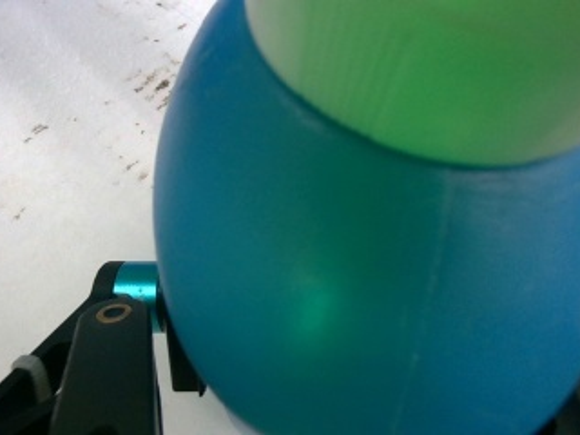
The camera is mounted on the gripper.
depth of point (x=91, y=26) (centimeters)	28
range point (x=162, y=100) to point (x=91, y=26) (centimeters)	9
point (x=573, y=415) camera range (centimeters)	6
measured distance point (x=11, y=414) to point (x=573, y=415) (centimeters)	9
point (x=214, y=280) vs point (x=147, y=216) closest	point (x=214, y=280)
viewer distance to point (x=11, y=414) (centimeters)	7
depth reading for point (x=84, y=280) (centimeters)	20
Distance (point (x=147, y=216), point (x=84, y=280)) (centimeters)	5
